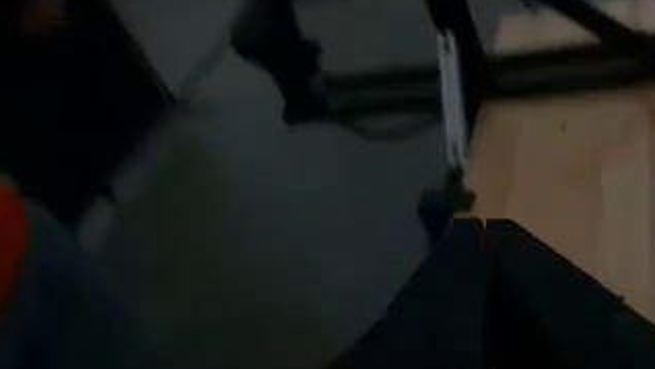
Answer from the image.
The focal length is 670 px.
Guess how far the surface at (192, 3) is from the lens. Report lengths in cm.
About 371.3 cm.
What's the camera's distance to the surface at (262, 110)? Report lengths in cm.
About 272.6 cm.
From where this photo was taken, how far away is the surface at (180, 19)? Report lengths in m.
About 3.615 m.
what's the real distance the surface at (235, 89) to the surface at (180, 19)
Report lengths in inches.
About 35.3 in.
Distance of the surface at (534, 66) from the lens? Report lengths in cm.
About 78.8 cm.
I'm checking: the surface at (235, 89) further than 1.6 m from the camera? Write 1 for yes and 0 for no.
1
